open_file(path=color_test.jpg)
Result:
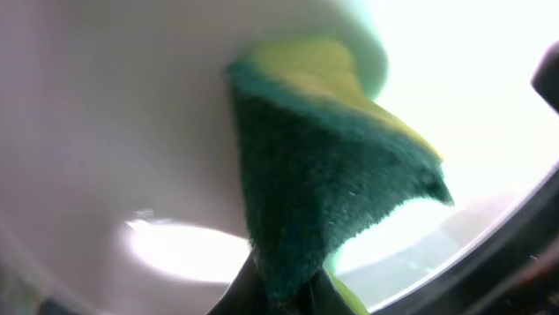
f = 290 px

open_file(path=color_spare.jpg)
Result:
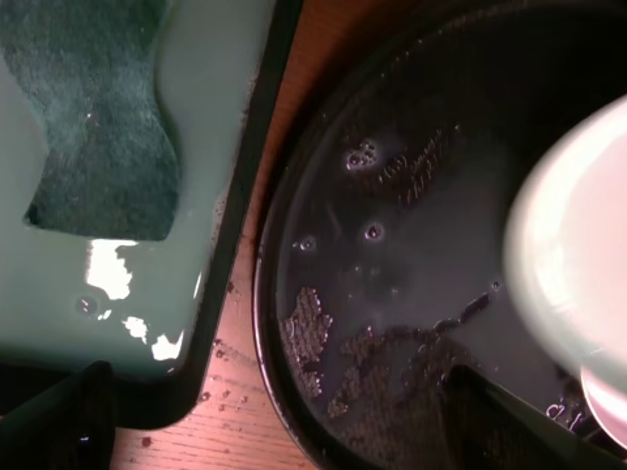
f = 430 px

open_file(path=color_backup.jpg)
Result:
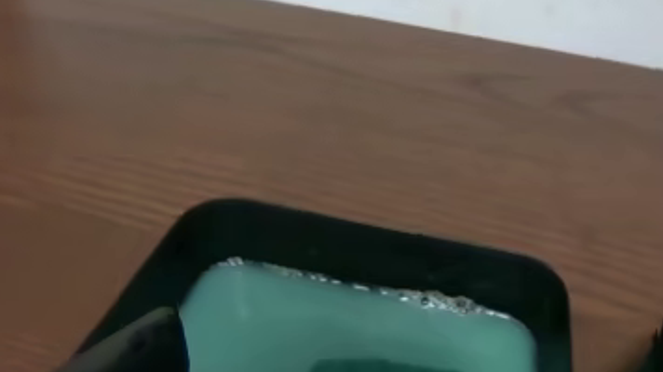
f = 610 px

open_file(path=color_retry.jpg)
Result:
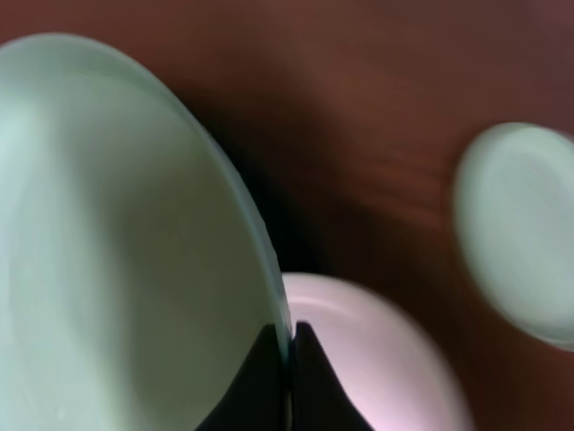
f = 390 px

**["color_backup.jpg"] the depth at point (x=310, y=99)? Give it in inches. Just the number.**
18.7

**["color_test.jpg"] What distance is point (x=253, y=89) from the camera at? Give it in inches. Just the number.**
3.3

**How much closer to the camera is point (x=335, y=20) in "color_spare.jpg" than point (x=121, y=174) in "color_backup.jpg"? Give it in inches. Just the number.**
7.2

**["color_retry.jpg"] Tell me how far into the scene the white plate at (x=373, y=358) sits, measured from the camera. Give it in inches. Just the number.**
9.8

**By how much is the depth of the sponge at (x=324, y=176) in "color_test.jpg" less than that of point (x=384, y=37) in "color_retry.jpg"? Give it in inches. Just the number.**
10.2

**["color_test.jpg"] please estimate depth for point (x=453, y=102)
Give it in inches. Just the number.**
4.7

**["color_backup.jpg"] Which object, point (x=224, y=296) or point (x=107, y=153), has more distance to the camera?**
point (x=107, y=153)

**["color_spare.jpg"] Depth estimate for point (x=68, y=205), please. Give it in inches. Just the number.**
7.2

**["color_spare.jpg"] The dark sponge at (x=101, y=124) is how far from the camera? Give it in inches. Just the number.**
7.1

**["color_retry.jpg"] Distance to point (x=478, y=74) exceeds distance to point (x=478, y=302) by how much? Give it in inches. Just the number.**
2.8

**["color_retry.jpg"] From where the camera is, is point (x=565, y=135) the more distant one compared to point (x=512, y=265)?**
Yes

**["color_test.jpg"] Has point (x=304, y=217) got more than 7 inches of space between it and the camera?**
No

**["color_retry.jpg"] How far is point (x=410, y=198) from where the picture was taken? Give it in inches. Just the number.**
12.4

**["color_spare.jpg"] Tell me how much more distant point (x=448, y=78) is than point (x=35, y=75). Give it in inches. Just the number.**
2.4

